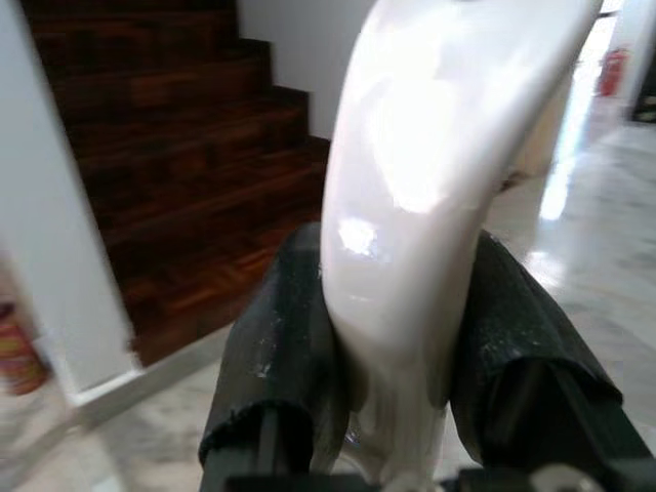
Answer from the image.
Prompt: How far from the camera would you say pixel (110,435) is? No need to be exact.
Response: Roughly 93 cm

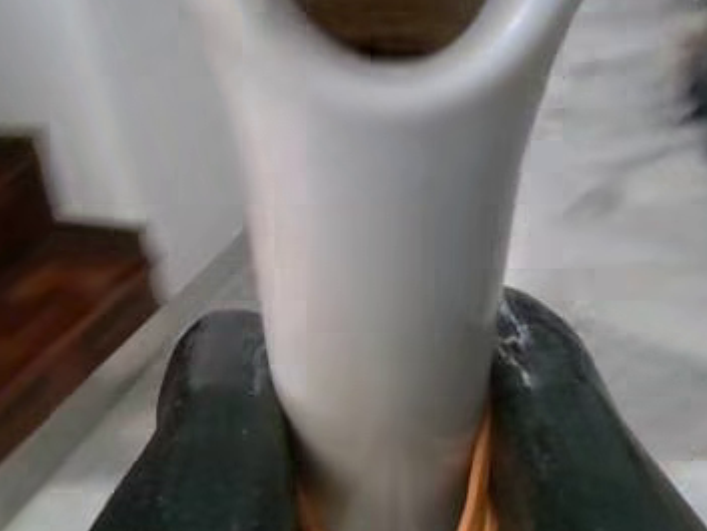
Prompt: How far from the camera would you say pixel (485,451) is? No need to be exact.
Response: Roughly 8 cm

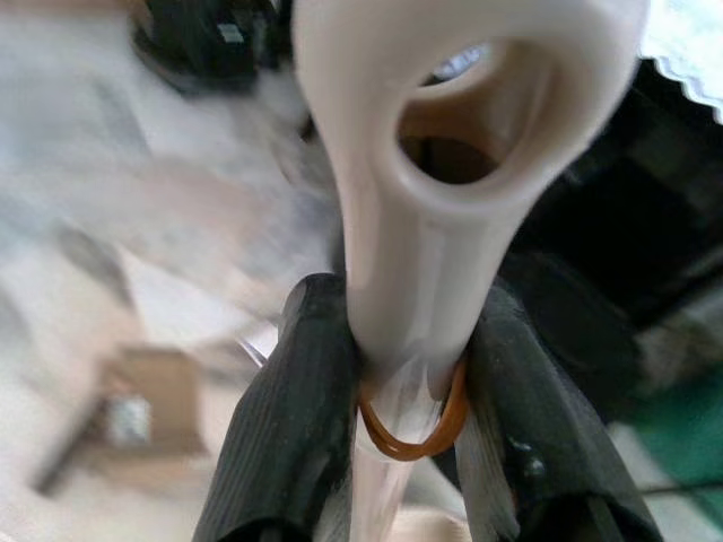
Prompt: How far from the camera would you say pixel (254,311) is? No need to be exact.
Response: Roughly 93 cm

